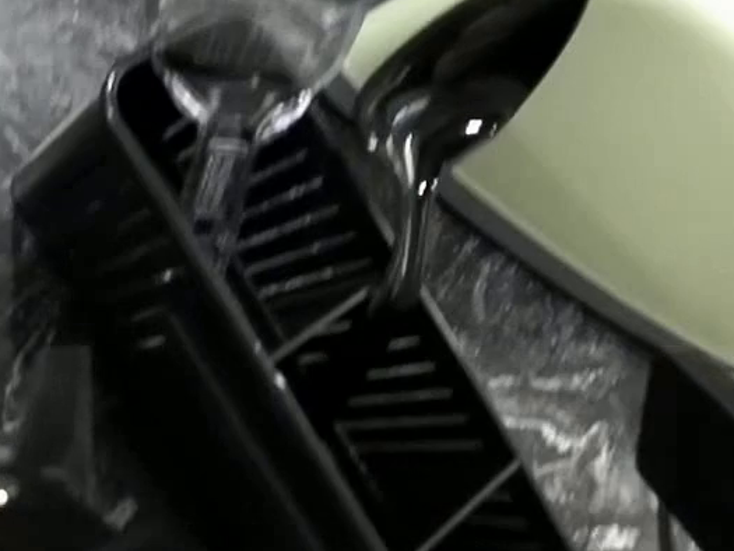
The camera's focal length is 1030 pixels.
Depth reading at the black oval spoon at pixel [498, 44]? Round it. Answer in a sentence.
The depth at the black oval spoon at pixel [498, 44] is 29 cm.

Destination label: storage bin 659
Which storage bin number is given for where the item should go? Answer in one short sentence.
The item should go in storage bin 659.

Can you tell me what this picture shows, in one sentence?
A black slotted holder with a clear utensil and a shiny black spoon standing in it sits on a dark marbled surface, next to a pale green object with a dark edge.

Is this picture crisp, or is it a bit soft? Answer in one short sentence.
The picture is rather soft and blurry.

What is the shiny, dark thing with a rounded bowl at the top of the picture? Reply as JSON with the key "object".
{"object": "black spoon"}

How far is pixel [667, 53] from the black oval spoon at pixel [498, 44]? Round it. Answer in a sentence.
The distance from pixel [667, 53] to the black oval spoon at pixel [498, 44] is 9 cm.

